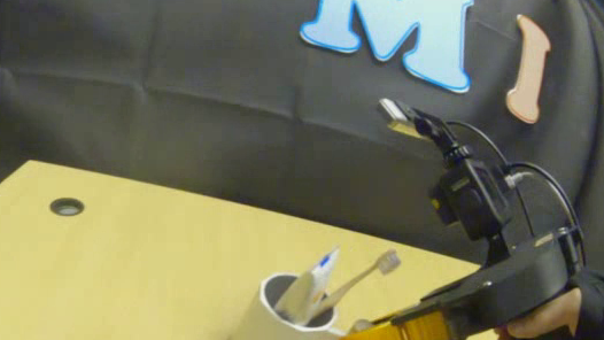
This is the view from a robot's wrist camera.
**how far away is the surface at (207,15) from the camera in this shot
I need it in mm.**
In camera coordinates, the surface at (207,15) has a depth of 759 mm.

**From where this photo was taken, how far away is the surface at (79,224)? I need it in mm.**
The surface at (79,224) appears at a camera distance of 481 mm.

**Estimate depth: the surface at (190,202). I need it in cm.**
The surface at (190,202) is at a depth of 70.2 cm.

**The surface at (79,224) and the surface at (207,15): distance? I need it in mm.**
The real-world distance between the surface at (79,224) and the surface at (207,15) is approximately 590 mm.

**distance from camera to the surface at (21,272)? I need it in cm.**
From the lens, the surface at (21,272) is about 33.2 cm away.

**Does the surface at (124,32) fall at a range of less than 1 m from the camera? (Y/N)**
Y

